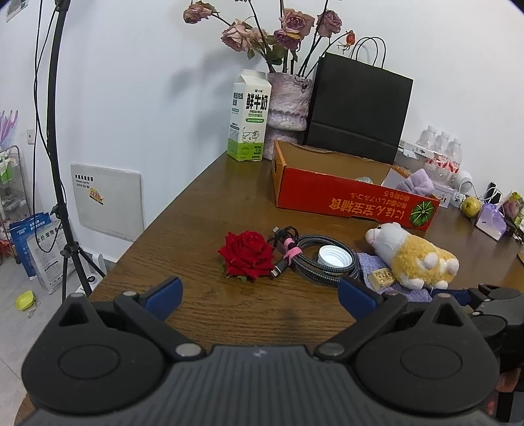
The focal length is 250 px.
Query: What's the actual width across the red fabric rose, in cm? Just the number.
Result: 5.0
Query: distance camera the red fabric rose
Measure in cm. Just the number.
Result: 23.8
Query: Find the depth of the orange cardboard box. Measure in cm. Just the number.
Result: 37.1
